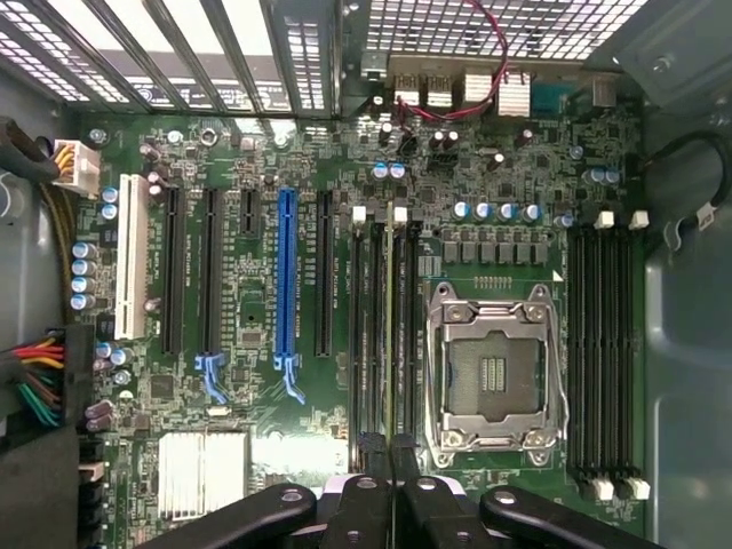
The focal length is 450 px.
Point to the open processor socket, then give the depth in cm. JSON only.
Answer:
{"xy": [495, 372], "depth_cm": 25.4}

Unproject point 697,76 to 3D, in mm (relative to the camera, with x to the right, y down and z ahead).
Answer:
(143, -88, 192)

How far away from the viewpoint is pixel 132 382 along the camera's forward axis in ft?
0.803

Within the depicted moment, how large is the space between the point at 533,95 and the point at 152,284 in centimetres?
23.7

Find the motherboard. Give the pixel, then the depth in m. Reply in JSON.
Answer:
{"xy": [240, 320], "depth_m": 0.249}

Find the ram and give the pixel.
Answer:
[390,333]

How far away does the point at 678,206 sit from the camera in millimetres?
240

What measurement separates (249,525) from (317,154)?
206 millimetres

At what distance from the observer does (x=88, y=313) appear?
0.244 metres

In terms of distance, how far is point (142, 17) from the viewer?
0.164 meters

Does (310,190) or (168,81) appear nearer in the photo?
(168,81)

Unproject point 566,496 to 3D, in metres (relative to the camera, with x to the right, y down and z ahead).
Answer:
(0.116, 0.125, 0.256)

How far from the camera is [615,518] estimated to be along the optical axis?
258 mm

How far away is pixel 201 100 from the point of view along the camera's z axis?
23.6 cm

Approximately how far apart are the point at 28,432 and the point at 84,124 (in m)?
0.163

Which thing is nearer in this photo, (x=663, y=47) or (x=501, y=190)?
(x=663, y=47)

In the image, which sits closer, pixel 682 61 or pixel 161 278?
pixel 682 61

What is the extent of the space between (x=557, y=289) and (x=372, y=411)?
12.7cm

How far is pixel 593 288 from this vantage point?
0.257 m

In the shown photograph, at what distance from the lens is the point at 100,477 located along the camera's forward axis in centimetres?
24.1
